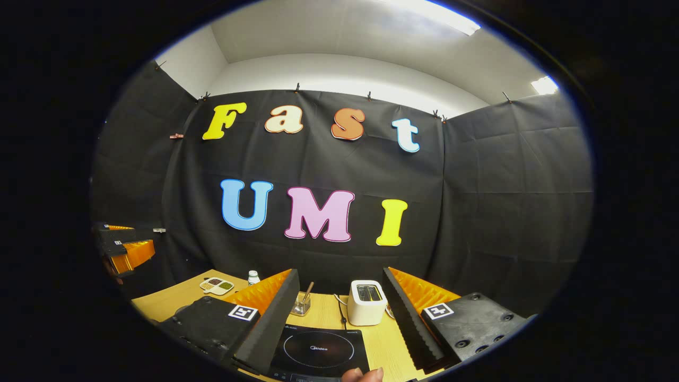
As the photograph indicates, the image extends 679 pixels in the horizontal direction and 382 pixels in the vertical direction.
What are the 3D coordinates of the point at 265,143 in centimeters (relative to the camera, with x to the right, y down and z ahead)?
(-46.7, -36.6, 94.9)

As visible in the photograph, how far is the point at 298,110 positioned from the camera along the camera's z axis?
3.301 feet

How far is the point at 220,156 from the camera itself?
33.51 inches

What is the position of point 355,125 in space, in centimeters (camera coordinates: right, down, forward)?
(9.9, -51.9, 103.2)

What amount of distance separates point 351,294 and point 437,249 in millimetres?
732

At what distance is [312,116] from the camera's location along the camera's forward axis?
100.2 centimetres

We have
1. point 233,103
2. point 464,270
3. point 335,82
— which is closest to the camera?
point 464,270

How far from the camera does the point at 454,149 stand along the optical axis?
3.256 ft

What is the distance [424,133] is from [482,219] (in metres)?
0.788

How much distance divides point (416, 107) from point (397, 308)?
1552mm

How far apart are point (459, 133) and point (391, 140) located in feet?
1.854

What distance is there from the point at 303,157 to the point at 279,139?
21.8 centimetres

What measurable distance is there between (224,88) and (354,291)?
1861 mm

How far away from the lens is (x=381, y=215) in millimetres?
968

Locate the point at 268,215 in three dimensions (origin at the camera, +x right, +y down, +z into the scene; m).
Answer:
(-0.408, 0.129, 0.899)

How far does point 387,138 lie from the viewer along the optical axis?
1.040 m

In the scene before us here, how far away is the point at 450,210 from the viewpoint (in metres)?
0.956

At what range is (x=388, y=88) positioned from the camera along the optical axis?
3.907 feet

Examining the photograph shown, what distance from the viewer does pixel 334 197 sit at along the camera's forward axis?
952 mm

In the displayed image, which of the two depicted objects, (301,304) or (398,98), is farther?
(398,98)

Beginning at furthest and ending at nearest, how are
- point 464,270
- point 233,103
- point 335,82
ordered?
point 335,82 → point 233,103 → point 464,270

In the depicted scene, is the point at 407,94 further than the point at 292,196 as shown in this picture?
Yes

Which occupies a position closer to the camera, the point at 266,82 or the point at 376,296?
the point at 376,296
